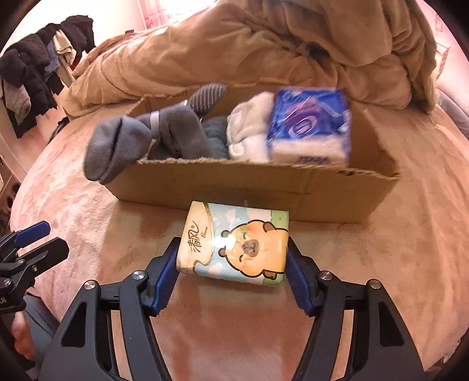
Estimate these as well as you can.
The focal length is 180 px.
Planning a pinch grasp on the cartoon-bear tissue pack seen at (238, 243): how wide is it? Something like 0.043 m.
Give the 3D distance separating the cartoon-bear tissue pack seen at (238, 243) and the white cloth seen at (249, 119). approx 0.096 m
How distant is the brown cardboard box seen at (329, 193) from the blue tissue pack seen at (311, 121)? Approximately 0.050 m.
